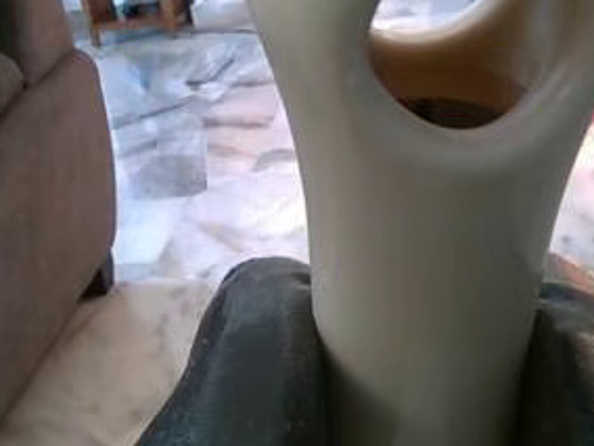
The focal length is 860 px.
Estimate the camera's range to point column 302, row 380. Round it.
7 cm or so.
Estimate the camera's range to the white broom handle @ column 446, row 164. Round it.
6 cm or so.
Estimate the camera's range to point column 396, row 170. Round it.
6 cm or so.
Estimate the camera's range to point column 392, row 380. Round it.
7 cm or so.
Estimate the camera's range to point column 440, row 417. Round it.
8 cm or so.
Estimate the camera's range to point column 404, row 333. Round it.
7 cm or so.
